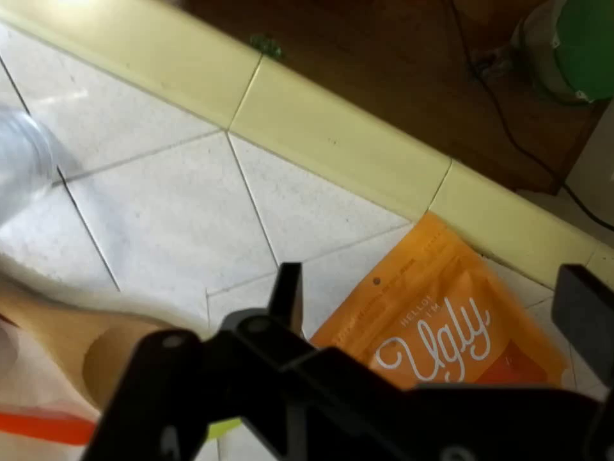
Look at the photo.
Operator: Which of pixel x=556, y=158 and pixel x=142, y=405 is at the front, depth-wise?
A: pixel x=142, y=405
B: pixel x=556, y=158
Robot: A
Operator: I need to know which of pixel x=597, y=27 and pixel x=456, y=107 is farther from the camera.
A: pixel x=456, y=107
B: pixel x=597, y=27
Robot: A
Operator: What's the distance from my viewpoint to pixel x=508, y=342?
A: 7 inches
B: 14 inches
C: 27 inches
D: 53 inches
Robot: B
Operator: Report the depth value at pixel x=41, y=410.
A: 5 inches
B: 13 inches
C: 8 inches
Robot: B
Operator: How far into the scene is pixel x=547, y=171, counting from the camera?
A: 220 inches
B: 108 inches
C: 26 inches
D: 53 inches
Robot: D
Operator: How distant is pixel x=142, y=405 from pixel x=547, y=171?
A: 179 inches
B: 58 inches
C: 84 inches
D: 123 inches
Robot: B
